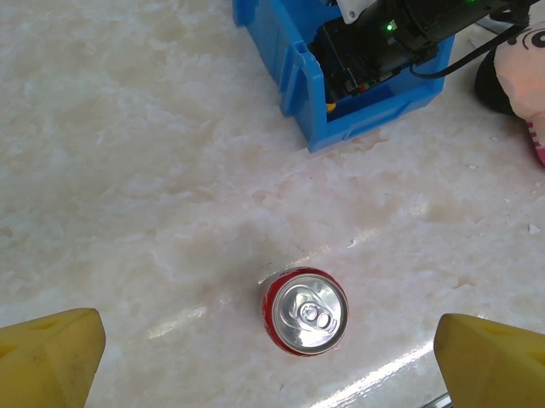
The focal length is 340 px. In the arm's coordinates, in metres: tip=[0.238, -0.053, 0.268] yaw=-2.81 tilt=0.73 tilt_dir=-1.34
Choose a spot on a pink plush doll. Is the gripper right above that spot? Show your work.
Pink plush doll: pixel (519, 61)
Where the gripper would land: (247, 308)
Error right in the picture ≈ 0.275 m
Error up in the picture ≈ 0.247 m
Picture right, in the arm's axes = (cos(yaw), sin(yaw)) = (cos(-2.81), sin(-2.81)) = (-0.946, -0.326)
Picture up, in the arm's axes = (-sin(yaw), cos(yaw)) = (0.326, -0.946)
Move = error right × picture right + error up × picture up = 0.275 × (-0.946, -0.326) + 0.247 × (0.326, -0.946) = (-0.180, -0.323) m
Goal = tip + move = (0.238, -0.053) + (-0.180, -0.323) = (0.058, -0.376) m
Distance to move = √((-0.180)² + (-0.323)²) = 0.370 m
Lined up (within 0.02 m)? 0.370 ≥ 0.02, so no
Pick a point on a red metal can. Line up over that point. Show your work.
Red metal can: pixel (305, 303)
Where the gripper would land: (247, 308)
Error right in the picture ≈ 0.038 m
Error up in the picture ≈ 0.006 m
Picture right, in the arm's axes = (cos(yaw), sin(yaw)) = (cos(-2.81), sin(-2.81)) = (-0.946, -0.326)
Picture up, in the arm's axes = (-sin(yaw), cos(yaw)) = (0.326, -0.946)
Move = error right × picture right + error up × picture up = 0.038 × (-0.946, -0.326) + 0.006 × (0.326, -0.946) = (-0.034, -0.018) m
Goal = tip + move = (0.238, -0.053) + (-0.034, -0.018) = (0.204, -0.071) m
Distance to move = √((-0.034)² + (-0.018)²) = 0.038 m
Lined up before moving (within 0.02 m)? 0.038 ≥ 0.02, so no
